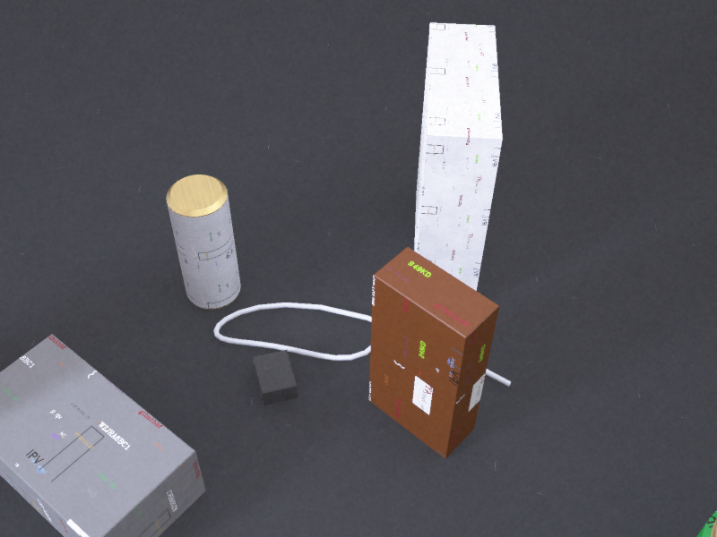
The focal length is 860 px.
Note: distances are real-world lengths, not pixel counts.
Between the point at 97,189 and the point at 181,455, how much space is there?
40.1 centimetres

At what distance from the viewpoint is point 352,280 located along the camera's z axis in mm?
862

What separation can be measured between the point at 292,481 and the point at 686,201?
21.05 inches

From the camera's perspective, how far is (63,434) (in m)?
0.667

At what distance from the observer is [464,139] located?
68.2 centimetres

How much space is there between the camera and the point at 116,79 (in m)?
1.082

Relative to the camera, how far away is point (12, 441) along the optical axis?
663 mm

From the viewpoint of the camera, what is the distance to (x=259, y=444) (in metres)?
0.737

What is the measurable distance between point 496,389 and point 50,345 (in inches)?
15.30

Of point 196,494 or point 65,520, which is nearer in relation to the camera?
point 65,520

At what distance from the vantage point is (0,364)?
2.592 ft

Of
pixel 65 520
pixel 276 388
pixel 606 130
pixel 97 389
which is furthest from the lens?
pixel 606 130

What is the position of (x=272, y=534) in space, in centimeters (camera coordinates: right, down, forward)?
(-6.9, 21.1, 68.3)

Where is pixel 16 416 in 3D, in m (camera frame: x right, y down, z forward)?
(-0.269, 0.117, 0.678)

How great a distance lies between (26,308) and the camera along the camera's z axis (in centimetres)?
83.5

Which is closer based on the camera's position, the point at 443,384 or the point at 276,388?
the point at 443,384

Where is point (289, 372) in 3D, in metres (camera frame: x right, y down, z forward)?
(-0.061, 0.092, 0.762)

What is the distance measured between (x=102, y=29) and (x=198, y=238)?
1.754 feet

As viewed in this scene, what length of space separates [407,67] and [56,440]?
65.9 cm

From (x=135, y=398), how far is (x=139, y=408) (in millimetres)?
87

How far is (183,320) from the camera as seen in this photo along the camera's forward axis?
82.6 centimetres

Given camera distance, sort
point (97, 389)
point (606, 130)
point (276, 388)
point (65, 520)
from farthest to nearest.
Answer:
1. point (606, 130)
2. point (276, 388)
3. point (97, 389)
4. point (65, 520)
